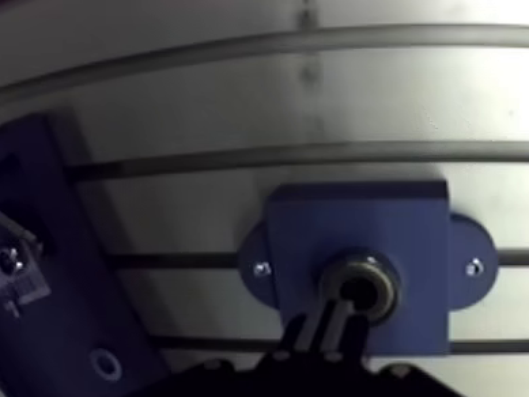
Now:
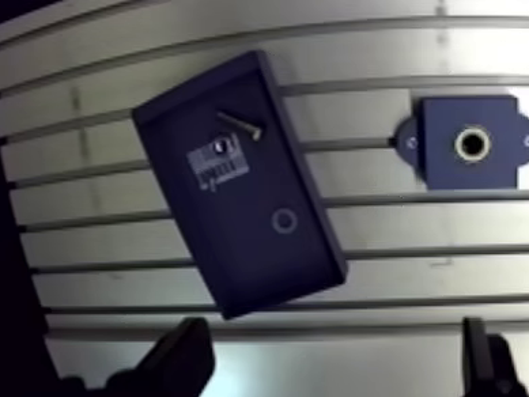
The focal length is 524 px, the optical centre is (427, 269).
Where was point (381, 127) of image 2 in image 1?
[219, 233]
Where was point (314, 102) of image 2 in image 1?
[118, 193]
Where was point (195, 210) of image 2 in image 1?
[0, 336]
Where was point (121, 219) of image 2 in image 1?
out of view
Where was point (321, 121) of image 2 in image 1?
[131, 224]
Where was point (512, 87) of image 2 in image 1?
[446, 165]
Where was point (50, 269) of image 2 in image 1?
out of view
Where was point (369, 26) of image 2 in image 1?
[188, 57]
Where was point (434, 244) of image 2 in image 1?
out of view
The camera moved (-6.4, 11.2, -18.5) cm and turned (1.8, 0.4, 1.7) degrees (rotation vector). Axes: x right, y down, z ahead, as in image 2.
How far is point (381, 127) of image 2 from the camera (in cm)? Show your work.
Match in image 1: (219, 233)
Lens distortion: too large to triangulate
Depth by eye ≈ 42.0 cm
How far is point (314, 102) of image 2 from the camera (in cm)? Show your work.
Match in image 1: (118, 193)
Lens distortion: too large to triangulate
Depth by eye ≈ 41.1 cm
